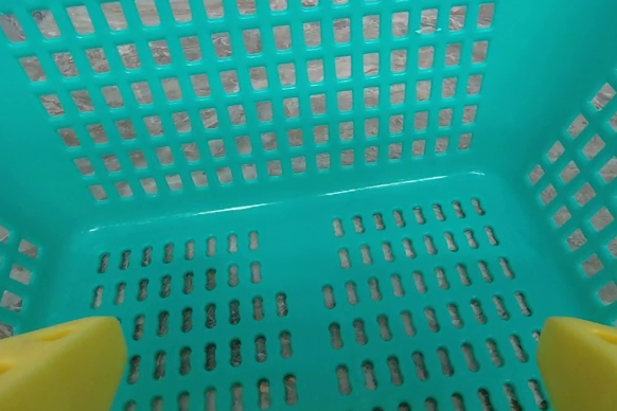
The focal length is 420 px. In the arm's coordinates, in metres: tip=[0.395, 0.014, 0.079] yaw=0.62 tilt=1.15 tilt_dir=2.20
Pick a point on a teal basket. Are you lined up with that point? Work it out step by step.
Teal basket: at (333, 160)
Spot straight below the gripper: (333, 401)
Gap right in the image ≈ 0.001 m
Gap up in the image ≈ 0.093 m
Image right, in the arm's axes = (cos(yaw), sin(yaw)) = (cos(0.62), sin(0.62)) = (0.814, 0.581)
Image up, in the arm's axes = (-sin(yaw), cos(yaw)) = (-0.581, 0.814)
Move = gap right · image right + gap up · image up = 0.001 · (0.814, 0.581) + 0.093 · (-0.581, 0.814) = (-0.053, 0.076) m
Target = tip + move = (0.395, 0.014) + (-0.053, 0.076) = (0.342, 0.090) m
Distance to move = √((-0.053)² + 0.076²) = 0.093 m
Lined up (within 0.02 m)? 0.093 ≥ 0.02, so no
